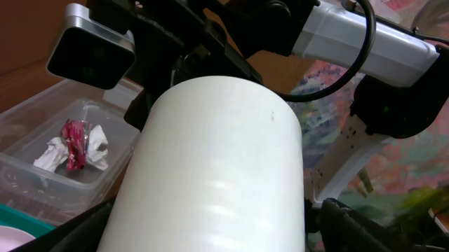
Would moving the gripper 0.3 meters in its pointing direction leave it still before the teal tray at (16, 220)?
No

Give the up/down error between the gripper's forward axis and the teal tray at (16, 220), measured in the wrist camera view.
Down 0.203 meters

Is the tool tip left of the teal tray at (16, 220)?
No

